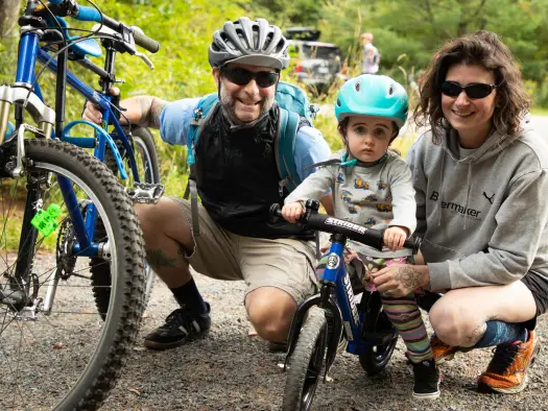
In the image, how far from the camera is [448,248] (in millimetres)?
3208

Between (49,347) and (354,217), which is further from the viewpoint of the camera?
(49,347)

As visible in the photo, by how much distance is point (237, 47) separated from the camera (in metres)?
3.11

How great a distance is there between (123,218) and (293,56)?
789 centimetres

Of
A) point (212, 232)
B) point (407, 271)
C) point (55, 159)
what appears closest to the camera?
point (55, 159)

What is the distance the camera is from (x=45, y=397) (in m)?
2.91

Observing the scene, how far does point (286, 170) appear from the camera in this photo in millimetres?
3215

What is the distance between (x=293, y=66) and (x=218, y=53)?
6.98 metres

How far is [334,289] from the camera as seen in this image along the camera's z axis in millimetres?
2762

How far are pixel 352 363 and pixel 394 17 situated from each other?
30766mm

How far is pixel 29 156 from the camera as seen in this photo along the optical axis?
99.1 inches

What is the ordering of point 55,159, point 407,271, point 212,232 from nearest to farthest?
point 55,159
point 407,271
point 212,232

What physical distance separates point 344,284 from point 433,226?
64 centimetres

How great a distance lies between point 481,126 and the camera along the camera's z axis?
3.04m

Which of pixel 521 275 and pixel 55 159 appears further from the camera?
pixel 521 275

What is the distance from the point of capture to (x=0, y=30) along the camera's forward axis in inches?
246

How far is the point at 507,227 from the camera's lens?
9.65 ft

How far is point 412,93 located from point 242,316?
5.23 metres

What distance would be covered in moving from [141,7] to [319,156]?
5.65m

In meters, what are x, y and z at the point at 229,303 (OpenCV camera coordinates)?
(-0.27, 0.58, 4.51)

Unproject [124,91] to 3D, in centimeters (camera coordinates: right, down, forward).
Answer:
(-134, -103, 682)

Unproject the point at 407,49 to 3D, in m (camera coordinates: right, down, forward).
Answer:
(5.41, -6.32, 31.12)
